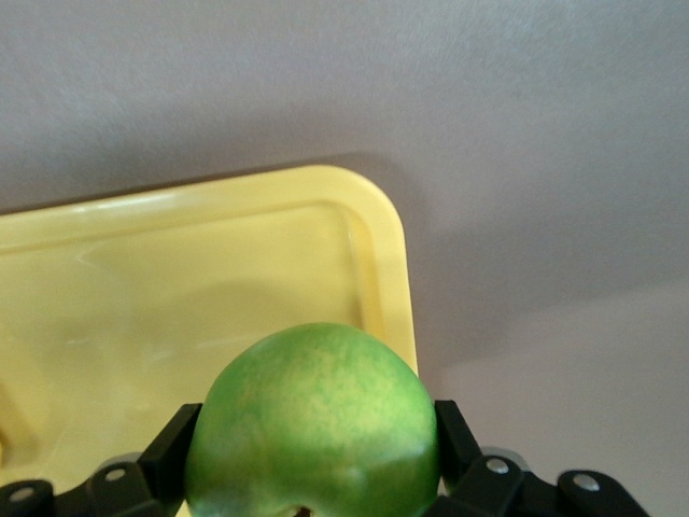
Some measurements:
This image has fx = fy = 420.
Depth comparison between the apple located at column 313, row 424 and point column 362, row 133: which is farther?
Point column 362, row 133.
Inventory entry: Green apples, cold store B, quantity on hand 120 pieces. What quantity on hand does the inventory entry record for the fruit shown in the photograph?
120 pieces
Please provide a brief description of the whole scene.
A green apple is positioned between the black jaws of a gripper at the bottom of the view. Behind it, a yellow tray with rounded corners rests on a plain grey surface.
Distance from camera: which is greater, point column 521, row 449 or point column 589, row 271?
Point column 521, row 449.
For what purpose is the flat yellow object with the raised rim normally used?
Holding or carrying items
Quick one: point column 582, row 317 or point column 498, row 177, which is farther out from the camera?
Point column 582, row 317.
i need the depth for point column 461, row 308
Roughly 0.231m.
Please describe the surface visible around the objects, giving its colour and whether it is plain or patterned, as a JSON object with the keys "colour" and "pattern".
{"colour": "grey", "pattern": "plain"}
